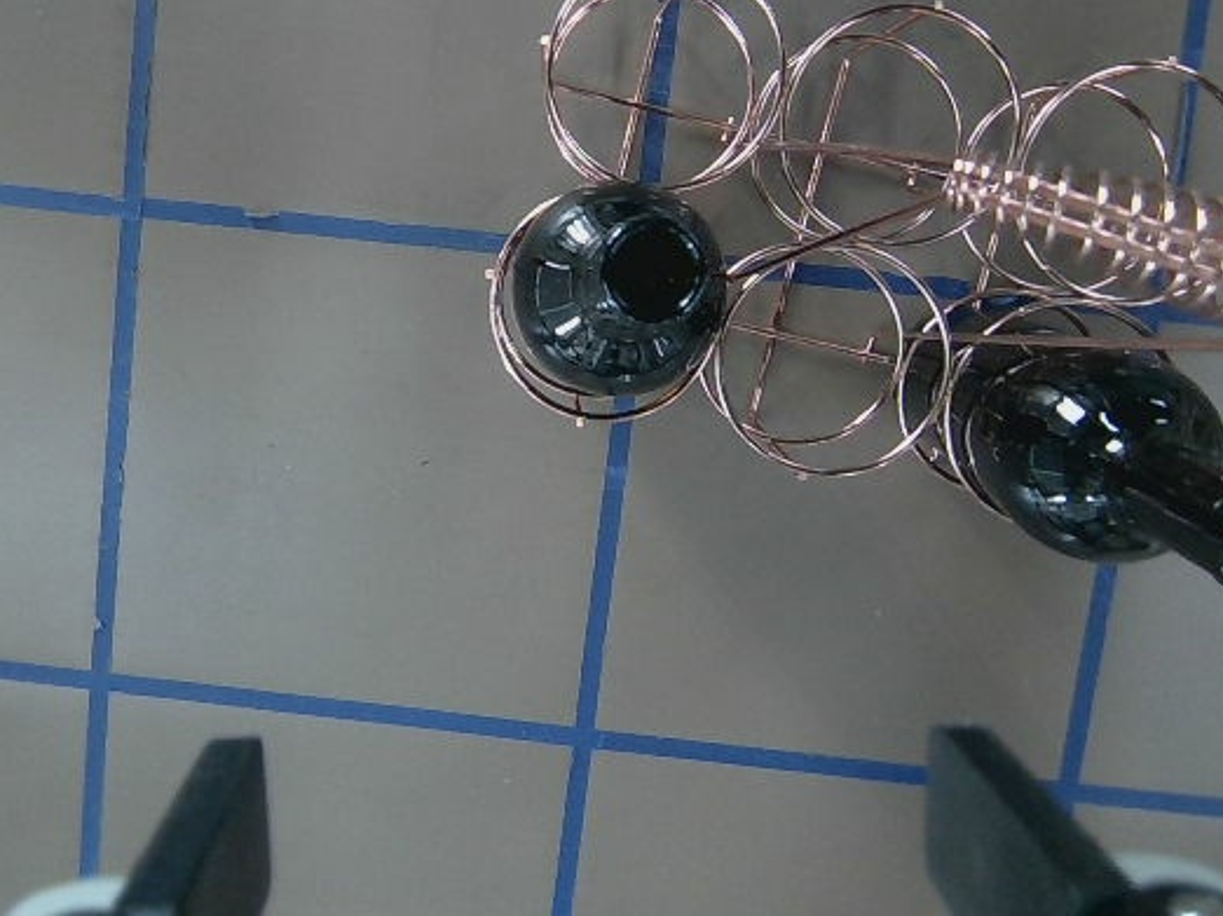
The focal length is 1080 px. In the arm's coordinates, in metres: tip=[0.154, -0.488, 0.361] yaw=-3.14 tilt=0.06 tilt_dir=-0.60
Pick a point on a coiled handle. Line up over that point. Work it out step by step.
Coiled handle: pixel (1104, 216)
Spot straight below the gripper: (576, 432)
Error right in the picture ≈ 0.090 m
Error up in the picture ≈ 0.080 m
Picture right, in the arm's axes = (cos(yaw), sin(yaw)) = (cos(-3.14), sin(-3.14)) = (-1.000, -0.002)
Picture up, in the arm's axes = (-sin(yaw), cos(yaw)) = (0.002, -1.000)
Move = error right × picture right + error up × picture up = 0.090 × (-1.000, -0.002) + 0.080 × (0.002, -1.000) = (-0.090, -0.080) m
Goal = tip + move = (0.154, -0.488) + (-0.090, -0.080) = (0.064, -0.568) m
Length of the move = √((-0.090)² + (-0.080)²) = 0.120 m
Lined up already (within 0.02 m)? 0.120 ≥ 0.02, so no
